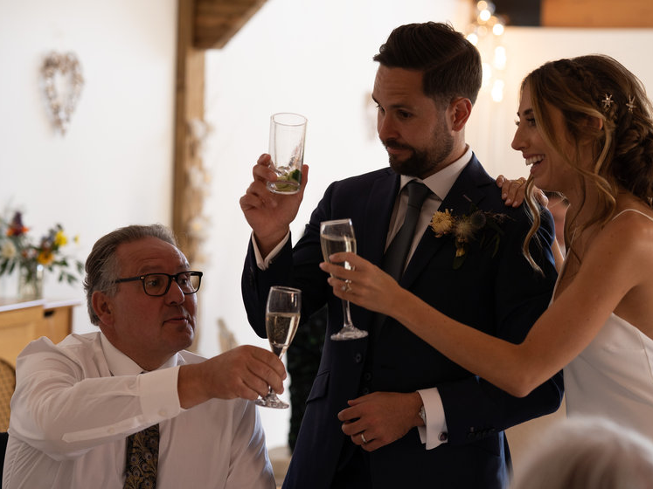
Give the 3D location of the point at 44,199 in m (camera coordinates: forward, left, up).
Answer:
(4.47, 1.49, 0.24)

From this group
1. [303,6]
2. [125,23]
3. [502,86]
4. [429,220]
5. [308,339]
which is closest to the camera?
[429,220]

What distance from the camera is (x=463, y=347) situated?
64.5 inches

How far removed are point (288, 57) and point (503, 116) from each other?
12.1 feet

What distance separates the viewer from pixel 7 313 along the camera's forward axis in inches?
148

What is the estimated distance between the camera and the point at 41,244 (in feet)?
14.0

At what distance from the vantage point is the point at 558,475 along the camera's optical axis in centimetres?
100

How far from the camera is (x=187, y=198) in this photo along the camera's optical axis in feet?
18.4

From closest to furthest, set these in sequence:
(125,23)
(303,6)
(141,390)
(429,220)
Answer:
(141,390), (429,220), (125,23), (303,6)

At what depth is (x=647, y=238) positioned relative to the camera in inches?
66.8

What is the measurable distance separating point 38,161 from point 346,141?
347cm

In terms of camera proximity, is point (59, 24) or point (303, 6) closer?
point (59, 24)

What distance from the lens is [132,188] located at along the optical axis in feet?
17.2

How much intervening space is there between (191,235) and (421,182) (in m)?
3.74

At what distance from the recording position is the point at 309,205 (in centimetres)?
698

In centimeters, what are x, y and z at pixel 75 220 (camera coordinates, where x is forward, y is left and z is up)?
(474, 141, 13)

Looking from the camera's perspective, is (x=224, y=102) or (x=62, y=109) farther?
(x=224, y=102)

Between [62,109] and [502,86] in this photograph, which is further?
[502,86]

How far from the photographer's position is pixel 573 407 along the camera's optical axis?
1874 mm

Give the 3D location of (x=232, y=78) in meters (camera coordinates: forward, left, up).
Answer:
(5.93, 0.66, 1.17)

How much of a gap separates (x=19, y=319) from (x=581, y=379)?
9.19ft

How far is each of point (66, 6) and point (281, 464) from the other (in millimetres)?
2744

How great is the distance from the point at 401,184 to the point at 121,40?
3.50 meters
